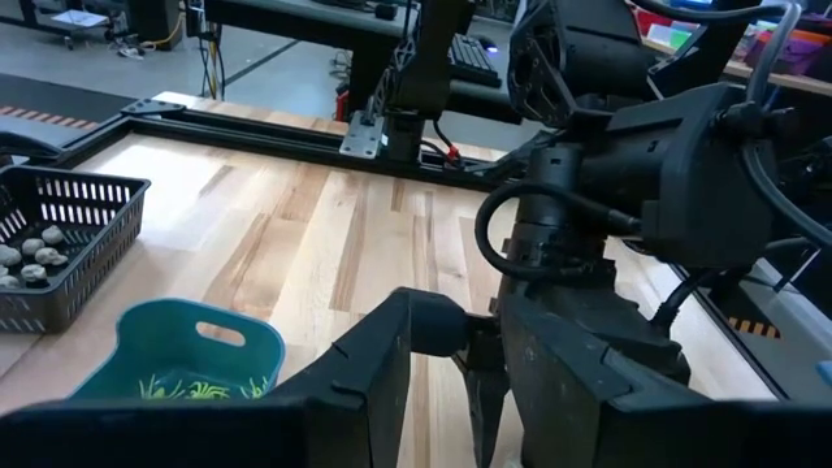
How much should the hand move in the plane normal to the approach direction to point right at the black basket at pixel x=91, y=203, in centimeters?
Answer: Left: 30.7 centimeters / down: 4.4 centimeters
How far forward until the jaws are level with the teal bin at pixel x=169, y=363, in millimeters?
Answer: 132 millimeters
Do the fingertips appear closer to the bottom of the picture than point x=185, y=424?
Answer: No
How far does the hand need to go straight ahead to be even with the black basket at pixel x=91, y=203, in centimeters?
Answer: 26.7 centimeters
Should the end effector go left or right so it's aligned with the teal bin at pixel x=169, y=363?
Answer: Left
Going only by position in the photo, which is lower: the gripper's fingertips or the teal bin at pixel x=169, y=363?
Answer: The teal bin at pixel x=169, y=363
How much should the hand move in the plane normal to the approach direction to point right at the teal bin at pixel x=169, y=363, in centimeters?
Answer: Left: 17.5 centimeters / down: 11.6 centimeters
